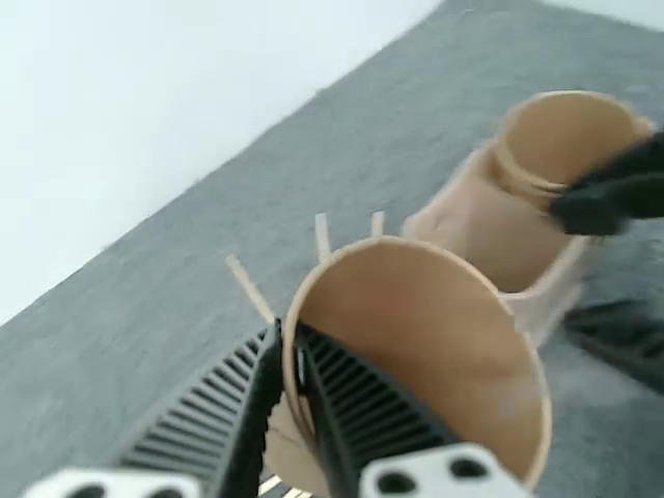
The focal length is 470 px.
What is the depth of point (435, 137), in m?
0.51
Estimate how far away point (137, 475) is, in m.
0.07
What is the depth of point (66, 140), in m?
0.41
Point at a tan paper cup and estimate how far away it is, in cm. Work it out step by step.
Position in the image: (558, 134)
Endpoints: (502, 175), (613, 97)
Span in the image = sqrt((613 - 502)^2 + (175 - 97)^2) = 136 px
True span: about 7.5 cm
Depth = focal length * true span / span in the image = 470 * 7.5 / 136 = 25.9 cm
